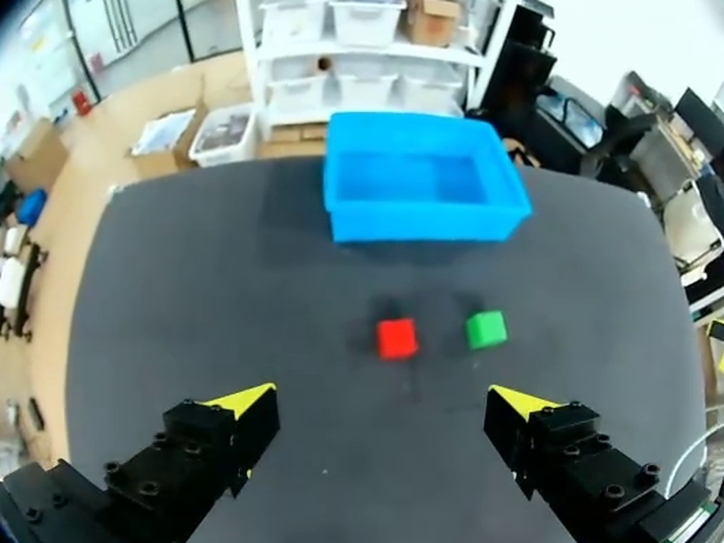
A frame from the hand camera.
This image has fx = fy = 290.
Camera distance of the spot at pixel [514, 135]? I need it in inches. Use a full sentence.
The range from the camera to the spot at pixel [514, 135] is 40.6 inches.

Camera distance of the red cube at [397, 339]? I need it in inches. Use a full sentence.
The range from the camera to the red cube at [397, 339] is 10.1 inches.

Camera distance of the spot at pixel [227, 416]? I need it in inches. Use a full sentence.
The range from the camera to the spot at pixel [227, 416] is 2.8 inches.

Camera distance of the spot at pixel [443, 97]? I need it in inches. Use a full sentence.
The range from the camera to the spot at pixel [443, 97] is 49.1 inches.

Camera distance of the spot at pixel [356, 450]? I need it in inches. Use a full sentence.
The range from the camera to the spot at pixel [356, 450] is 9.2 inches.

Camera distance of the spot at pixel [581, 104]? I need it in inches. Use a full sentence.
The range from the camera to the spot at pixel [581, 104] is 37.3 inches.

